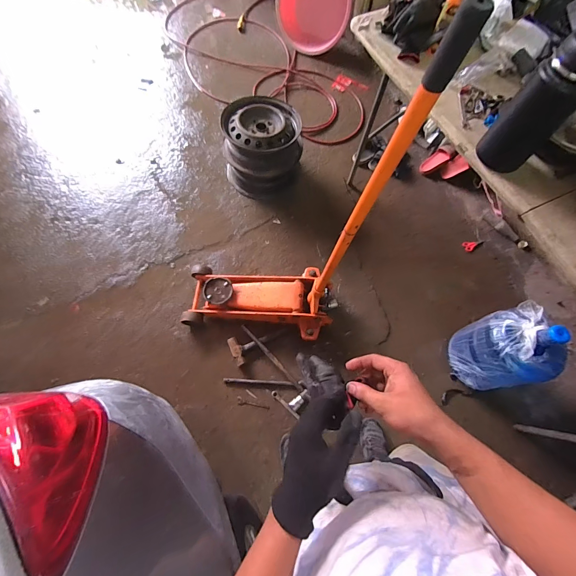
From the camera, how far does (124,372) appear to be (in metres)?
1.354

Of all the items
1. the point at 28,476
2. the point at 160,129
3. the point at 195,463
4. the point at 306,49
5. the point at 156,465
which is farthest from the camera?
the point at 306,49

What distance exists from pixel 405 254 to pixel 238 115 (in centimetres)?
110.6

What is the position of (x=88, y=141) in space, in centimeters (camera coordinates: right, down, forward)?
(-122.7, -90.0, 188.8)

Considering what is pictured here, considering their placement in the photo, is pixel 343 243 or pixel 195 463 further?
pixel 343 243

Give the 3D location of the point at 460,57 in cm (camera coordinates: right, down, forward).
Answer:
(22.2, -29.6, 39.5)

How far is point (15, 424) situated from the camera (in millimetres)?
374

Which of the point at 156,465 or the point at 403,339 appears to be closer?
the point at 156,465

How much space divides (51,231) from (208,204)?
0.834 m

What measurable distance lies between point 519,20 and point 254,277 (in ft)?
4.589

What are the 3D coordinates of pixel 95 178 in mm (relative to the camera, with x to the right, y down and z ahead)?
(-1101, -628, 1759)

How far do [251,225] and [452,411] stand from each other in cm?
132.0

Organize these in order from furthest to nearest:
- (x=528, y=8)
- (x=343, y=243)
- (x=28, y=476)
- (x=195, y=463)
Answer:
(x=528, y=8) > (x=343, y=243) > (x=195, y=463) > (x=28, y=476)

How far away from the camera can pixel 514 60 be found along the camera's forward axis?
3.444 ft

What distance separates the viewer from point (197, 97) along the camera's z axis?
204.8 centimetres

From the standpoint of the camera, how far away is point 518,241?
169.0 centimetres

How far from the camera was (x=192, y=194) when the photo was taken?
5.752 ft

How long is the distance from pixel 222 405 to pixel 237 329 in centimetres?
32.8

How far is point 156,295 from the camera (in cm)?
152.6

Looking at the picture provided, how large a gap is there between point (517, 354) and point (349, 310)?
2.187 ft

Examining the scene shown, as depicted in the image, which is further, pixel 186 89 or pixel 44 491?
pixel 186 89

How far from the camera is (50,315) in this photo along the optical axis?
144.0 centimetres

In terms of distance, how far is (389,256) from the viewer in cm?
160.7
